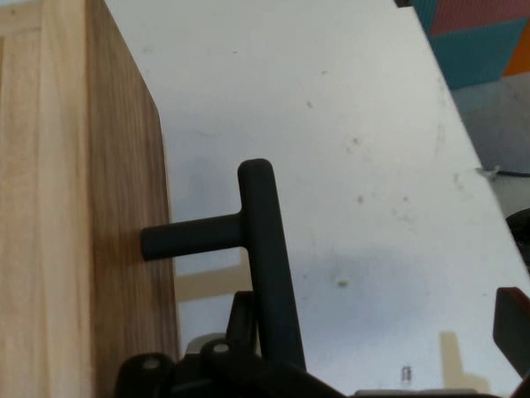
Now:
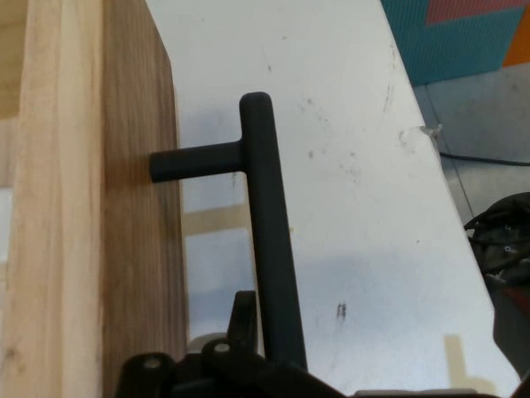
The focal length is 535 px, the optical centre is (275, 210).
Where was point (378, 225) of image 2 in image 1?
[440, 277]
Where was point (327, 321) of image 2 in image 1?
[393, 386]
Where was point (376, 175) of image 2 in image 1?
[433, 222]
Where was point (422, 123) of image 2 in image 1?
[478, 165]
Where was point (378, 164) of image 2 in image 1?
[434, 210]
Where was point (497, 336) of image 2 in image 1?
on the gripper
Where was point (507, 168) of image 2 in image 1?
[511, 179]
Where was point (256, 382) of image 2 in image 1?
on the gripper
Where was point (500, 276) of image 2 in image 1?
hidden
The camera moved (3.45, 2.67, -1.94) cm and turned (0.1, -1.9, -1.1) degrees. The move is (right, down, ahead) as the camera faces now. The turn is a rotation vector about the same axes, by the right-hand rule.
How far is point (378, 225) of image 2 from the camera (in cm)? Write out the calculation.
Match in image 1: (440, 277)
Lens distortion: small
With the camera's turn undone = (440, 277) rotated by (-0.1, 1.9, 1.1) degrees = (458, 282)
Disparity in x = 458 - 378 = 80 px
Pixels from centre = 458 - 275 = 183 px
Depth = (focal length · move right - pixels from centre · move ahead) / disparity = (535 · 3.45 - 183 · (-1.94)) / 80 = (1845.75 - (-355.02)) / 80 = 2200.77 / 80 = 27.5 cm
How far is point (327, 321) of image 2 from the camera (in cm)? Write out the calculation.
Match in image 1: (393, 386)
Lens distortion: small
With the camera's turn undone = (393, 386) rotated by (-0.1, 1.9, 1.1) degrees = (408, 391)
Disparity in x = 408 - 327 = 81 px
Pixels from centre = 408 - 275 = 133 px
Depth = (focal length · move right - pixels from centre · move ahead) / disparity = (535 · 3.45 - 133 · (-1.94)) / 81 = (1845.75 - (-258.02)) / 81 = 2103.77 / 81 = 26.0 cm
